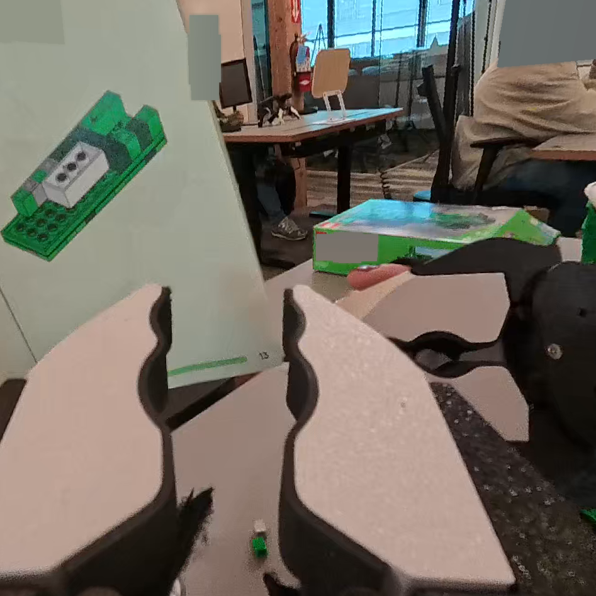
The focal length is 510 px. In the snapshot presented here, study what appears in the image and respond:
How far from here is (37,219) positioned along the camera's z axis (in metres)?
0.16

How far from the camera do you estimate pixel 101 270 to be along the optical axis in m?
0.16

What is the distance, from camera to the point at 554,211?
7.771ft

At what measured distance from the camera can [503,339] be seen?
218 mm

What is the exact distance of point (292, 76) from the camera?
3.85 m

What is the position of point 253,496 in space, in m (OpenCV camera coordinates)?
(-0.039, 0.163, 0.402)

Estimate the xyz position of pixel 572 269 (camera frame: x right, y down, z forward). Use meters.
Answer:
(0.105, -0.009, 0.219)

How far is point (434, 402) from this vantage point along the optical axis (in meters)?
0.09

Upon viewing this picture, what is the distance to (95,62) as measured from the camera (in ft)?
0.48

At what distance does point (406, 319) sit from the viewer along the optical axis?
7.33 inches

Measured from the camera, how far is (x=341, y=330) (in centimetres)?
11.0
